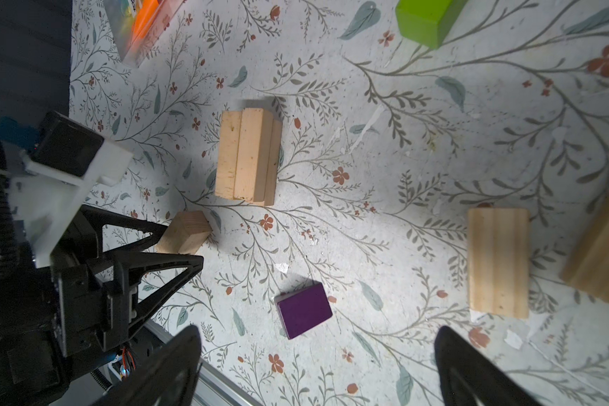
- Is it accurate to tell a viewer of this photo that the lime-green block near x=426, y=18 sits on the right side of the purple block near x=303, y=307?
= yes
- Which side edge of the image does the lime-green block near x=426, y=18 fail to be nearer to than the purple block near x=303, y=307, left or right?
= left
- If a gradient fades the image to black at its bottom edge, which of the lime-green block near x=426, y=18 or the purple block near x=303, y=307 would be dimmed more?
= the purple block
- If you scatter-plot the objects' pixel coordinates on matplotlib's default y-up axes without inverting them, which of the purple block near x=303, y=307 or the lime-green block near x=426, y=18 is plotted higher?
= the purple block
